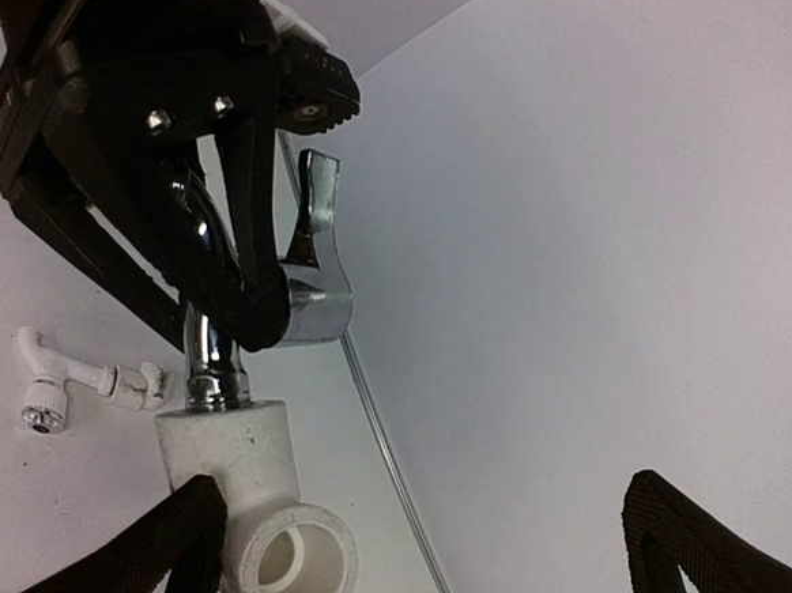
Operator: What is the projected distance from the fingertips to the bent pipe at (63, 365) along the approach direction, in inches?
Robot: Roughly 7.0 in ahead of the tips.
Operator: In gripper-forward terms, how far away is the short white elbow fitting at (234, 464) from the tips, in inches?
Robot: About 0.2 in along the axis.
Operator: What is the two-direction offset between the gripper axis and the short white elbow fitting at (234, 464), in inches?
Robot: Shift it 1.9 in to the left and 0.1 in up.
Operator: Tell me whether the bent pipe at (63, 365) is left or right of the end effector.
Robot: Left for the bent pipe at (63, 365).
